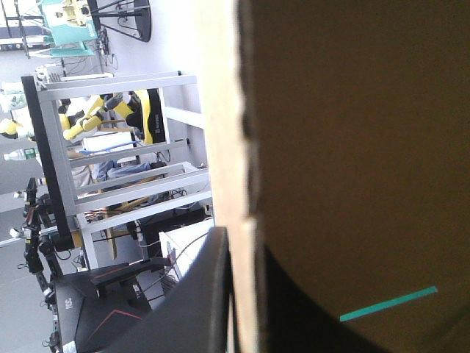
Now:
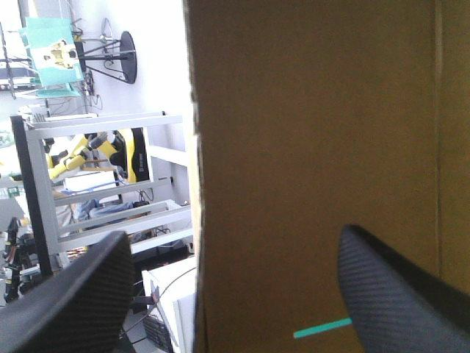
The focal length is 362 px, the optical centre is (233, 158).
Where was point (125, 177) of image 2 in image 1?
[142, 138]
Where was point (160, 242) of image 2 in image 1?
[177, 204]
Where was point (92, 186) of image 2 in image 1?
[109, 146]
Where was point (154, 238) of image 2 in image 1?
[171, 200]
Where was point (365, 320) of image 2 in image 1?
on the gripper
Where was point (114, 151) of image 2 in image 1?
[131, 111]
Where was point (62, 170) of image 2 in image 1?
[79, 131]
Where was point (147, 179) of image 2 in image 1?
[163, 140]
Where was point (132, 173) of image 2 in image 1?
[148, 134]
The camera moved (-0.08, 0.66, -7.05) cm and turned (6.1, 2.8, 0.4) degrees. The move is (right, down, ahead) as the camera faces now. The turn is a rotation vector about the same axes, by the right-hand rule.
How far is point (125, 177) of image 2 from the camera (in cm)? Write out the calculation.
Match in image 1: (142, 138)
Lens distortion: small
Corrected for the turn = (142, 138) rotated by (-6.1, -2.8, -0.4) degrees = (123, 177)
Parallax in x = 123 - 125 = -2 px, too small to triangulate
Depth ≈ 367.1 cm
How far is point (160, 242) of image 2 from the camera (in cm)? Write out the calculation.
Match in image 1: (177, 204)
Lens distortion: small
Corrected for the turn = (177, 204) rotated by (-6.1, -2.8, -0.4) degrees = (158, 245)
Parallax in y = 245 - 242 = 3 px, too small to triangulate
Depth ≈ 216.2 cm
